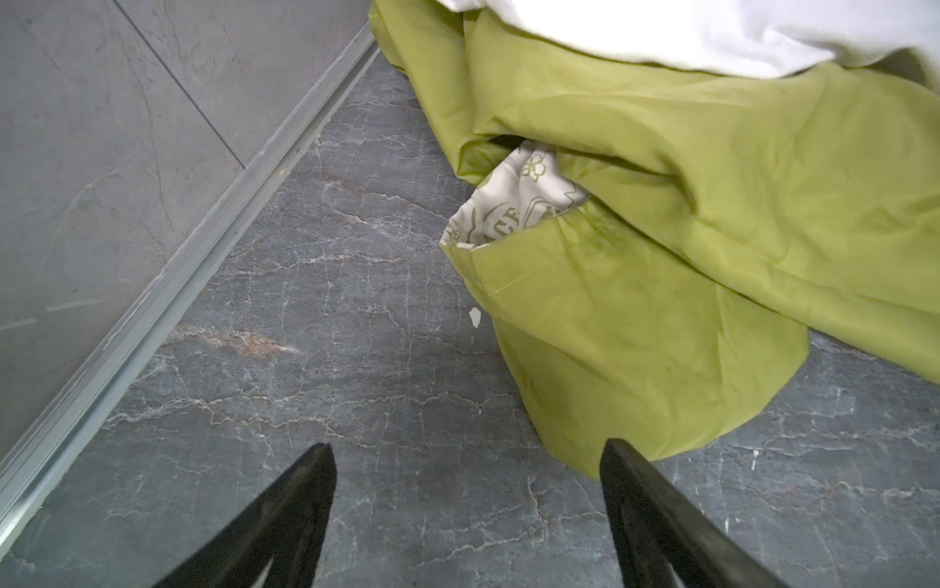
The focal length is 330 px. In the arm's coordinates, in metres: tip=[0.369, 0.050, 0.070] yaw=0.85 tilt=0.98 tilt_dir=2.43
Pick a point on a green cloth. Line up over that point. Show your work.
Green cloth: at (762, 207)
Spot straight below the gripper: (469, 472)
Error right in the image ~ 0.103 m
Error up in the image ~ 0.074 m
Image right, in the arm's axes = (cos(yaw), sin(yaw)) = (cos(0.85), sin(0.85)) = (0.660, 0.751)
Image up, in the arm's axes = (-sin(yaw), cos(yaw)) = (-0.751, 0.660)
Move = error right * image right + error up * image up = 0.103 * (0.660, 0.751) + 0.074 * (-0.751, 0.660) = (0.012, 0.126) m
Goal = tip + move = (0.369, 0.050) + (0.012, 0.126) = (0.381, 0.176) m
Distance to move = sqrt(0.012**2 + 0.126**2) = 0.127 m
Lined up to begin with (within 0.02 m)? 0.127 >= 0.02, so no
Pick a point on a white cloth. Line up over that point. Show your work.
White cloth: at (765, 39)
Spot straight below the gripper: (469, 472)
Error right in the image ~ 0.133 m
Error up in the image ~ 0.156 m
Image right, in the arm's axes = (cos(yaw), sin(yaw)) = (cos(0.85), sin(0.85)) = (0.660, 0.751)
Image up, in the arm's axes = (-sin(yaw), cos(yaw)) = (-0.751, 0.660)
Move = error right * image right + error up * image up = 0.133 * (0.660, 0.751) + 0.156 * (-0.751, 0.660) = (-0.029, 0.203) m
Goal = tip + move = (0.369, 0.050) + (-0.029, 0.203) = (0.340, 0.253) m
Distance to move = sqrt((-0.029)**2 + 0.203**2) = 0.205 m
Lined up to begin with (within 0.02 m)? 0.205 >= 0.02, so no
